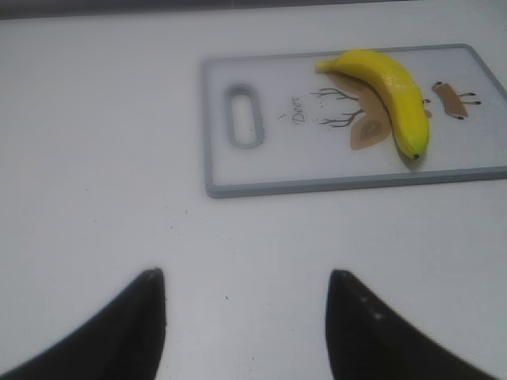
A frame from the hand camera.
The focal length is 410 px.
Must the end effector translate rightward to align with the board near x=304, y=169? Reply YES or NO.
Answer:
YES
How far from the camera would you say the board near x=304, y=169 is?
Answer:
0.436 m
